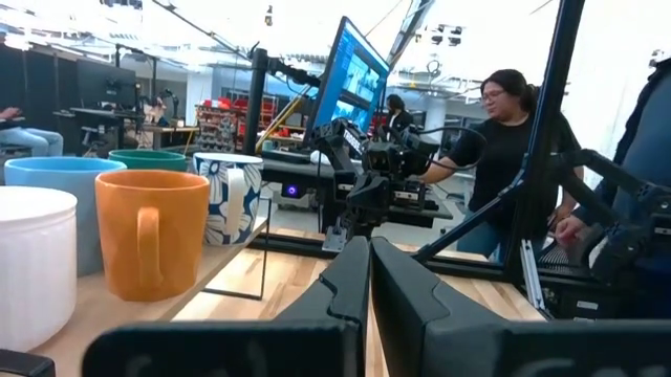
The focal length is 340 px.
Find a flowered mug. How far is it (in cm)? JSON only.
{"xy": [232, 171], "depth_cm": 37.8}
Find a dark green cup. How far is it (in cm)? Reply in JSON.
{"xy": [141, 158], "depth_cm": 37.5}
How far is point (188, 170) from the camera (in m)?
0.395
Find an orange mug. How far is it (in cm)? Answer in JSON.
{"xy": [150, 200], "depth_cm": 24.9}
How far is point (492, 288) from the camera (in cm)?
62.5
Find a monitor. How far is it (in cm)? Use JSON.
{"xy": [106, 82], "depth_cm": 372.1}
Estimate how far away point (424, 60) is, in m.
4.126
